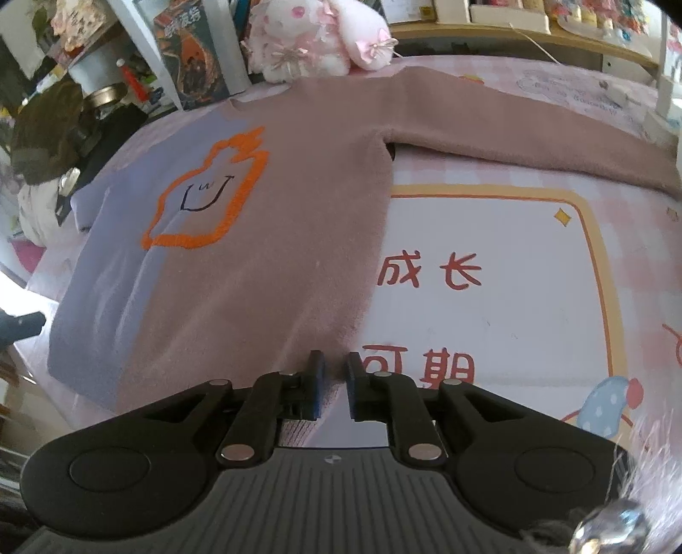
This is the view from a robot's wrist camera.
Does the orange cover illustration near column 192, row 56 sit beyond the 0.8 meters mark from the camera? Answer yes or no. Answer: No
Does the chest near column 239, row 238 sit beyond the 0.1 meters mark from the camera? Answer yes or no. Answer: Yes
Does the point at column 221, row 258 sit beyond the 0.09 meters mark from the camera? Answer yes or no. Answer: Yes
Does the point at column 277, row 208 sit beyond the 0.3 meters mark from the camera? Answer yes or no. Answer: No
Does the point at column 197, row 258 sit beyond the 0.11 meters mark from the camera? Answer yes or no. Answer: Yes
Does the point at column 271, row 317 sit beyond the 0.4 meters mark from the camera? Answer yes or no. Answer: No
